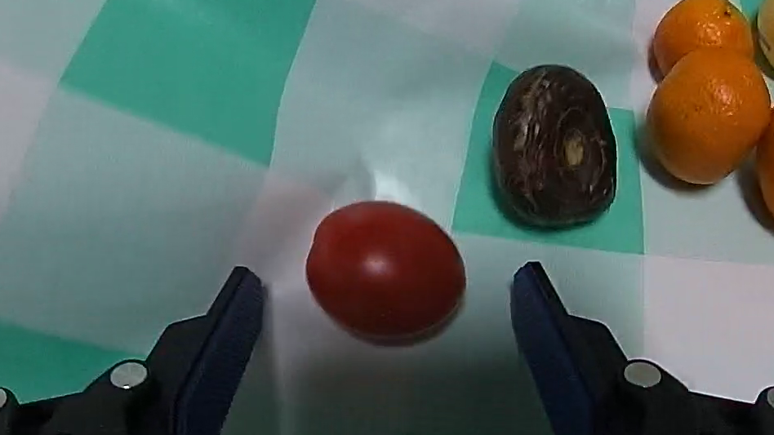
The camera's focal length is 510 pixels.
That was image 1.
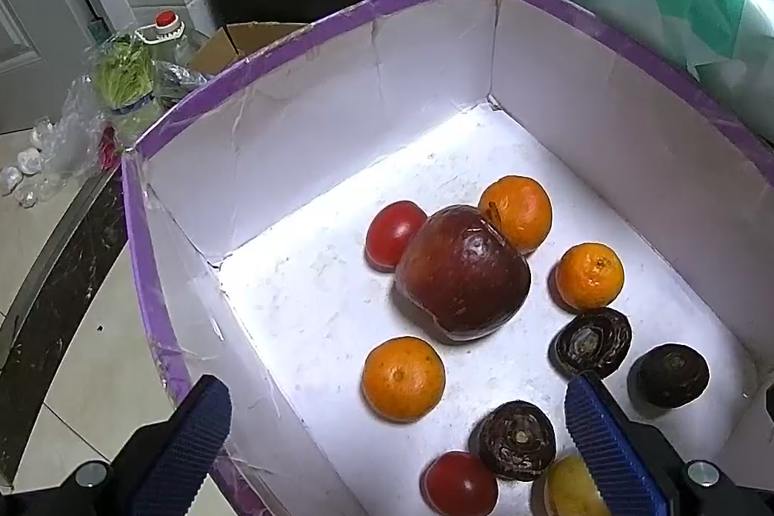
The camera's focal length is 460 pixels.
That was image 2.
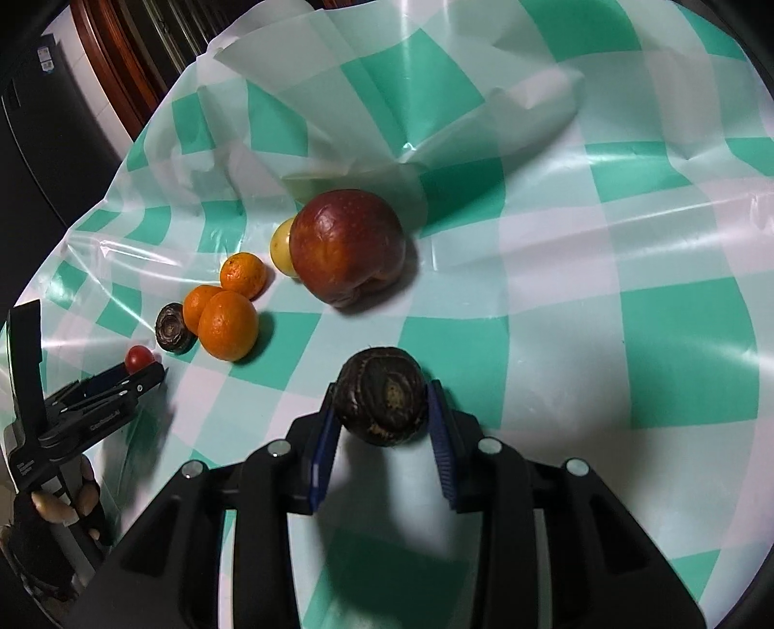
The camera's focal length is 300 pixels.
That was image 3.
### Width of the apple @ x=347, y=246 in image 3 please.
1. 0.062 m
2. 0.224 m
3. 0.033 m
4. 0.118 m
1. 0.062 m

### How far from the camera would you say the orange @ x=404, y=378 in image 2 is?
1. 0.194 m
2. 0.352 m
1. 0.194 m

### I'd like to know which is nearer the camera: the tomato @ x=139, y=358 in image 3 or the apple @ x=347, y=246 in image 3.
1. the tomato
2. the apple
2. the apple

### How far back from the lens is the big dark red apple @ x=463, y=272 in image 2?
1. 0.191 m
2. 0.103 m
1. 0.191 m

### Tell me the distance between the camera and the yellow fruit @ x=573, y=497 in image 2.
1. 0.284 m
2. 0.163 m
2. 0.163 m

